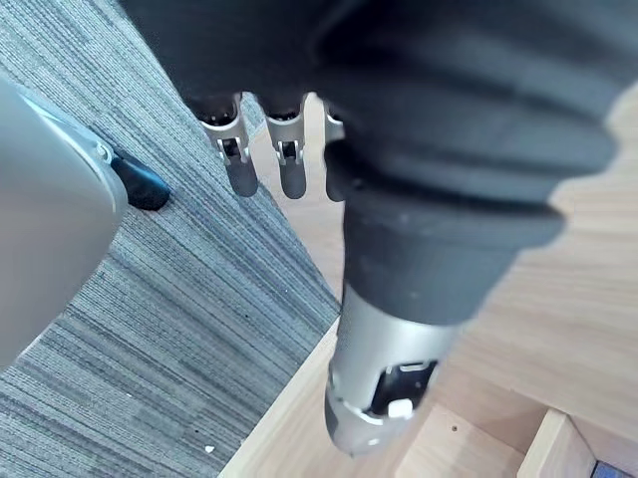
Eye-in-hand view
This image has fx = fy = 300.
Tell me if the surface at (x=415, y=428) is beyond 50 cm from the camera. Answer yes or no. Yes
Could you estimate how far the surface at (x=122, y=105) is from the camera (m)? Around 0.484 m
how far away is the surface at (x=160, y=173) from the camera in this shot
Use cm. Around 51.8 cm
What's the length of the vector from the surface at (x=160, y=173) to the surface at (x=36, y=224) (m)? Around 0.405 m
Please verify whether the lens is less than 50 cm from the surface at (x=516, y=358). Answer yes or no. Yes
